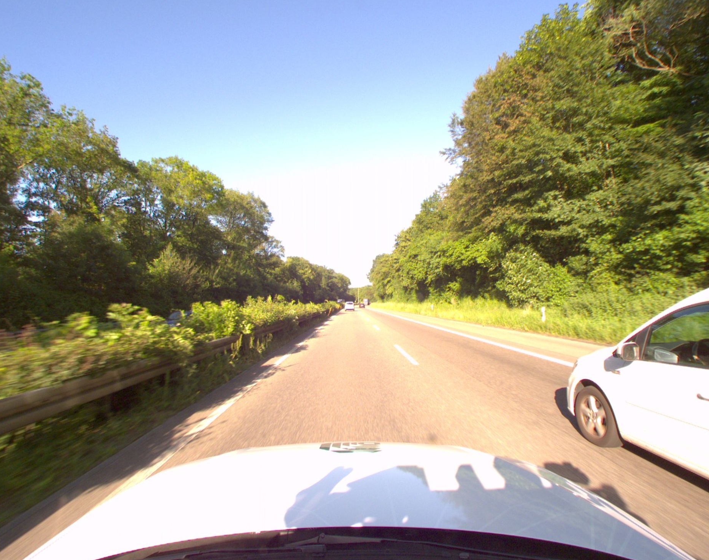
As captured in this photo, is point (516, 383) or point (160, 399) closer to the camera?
point (160, 399)

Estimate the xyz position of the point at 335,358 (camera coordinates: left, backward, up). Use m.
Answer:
(0.54, -10.03, -2.12)

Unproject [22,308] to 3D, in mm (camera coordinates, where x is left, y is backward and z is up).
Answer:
(19488, -21167, -1649)

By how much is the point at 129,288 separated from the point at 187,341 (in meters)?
32.4

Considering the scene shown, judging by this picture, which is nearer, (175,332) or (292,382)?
(175,332)

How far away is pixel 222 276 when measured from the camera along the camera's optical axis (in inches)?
2218

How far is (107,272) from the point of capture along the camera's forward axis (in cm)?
2923

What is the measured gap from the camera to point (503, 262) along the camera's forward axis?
24766mm

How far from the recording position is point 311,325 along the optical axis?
77.4 ft

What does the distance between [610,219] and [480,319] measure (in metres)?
9.05

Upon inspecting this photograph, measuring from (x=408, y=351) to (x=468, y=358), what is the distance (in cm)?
193

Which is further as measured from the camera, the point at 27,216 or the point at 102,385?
the point at 27,216

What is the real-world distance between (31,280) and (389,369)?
27.6 meters

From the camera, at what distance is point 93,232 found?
92.8 feet

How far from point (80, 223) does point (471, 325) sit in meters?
30.1

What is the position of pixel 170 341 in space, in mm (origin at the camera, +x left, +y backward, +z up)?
(3001, -5897, -993)

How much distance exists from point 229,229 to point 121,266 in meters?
46.4

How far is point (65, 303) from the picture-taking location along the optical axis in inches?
959

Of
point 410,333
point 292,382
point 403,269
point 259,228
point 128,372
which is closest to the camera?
point 128,372

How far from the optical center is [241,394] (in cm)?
602

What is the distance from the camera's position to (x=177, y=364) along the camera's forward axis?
580cm

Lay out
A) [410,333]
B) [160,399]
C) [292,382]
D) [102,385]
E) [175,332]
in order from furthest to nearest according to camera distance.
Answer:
[410,333] → [292,382] → [175,332] → [160,399] → [102,385]

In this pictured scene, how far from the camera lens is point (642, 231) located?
589 inches
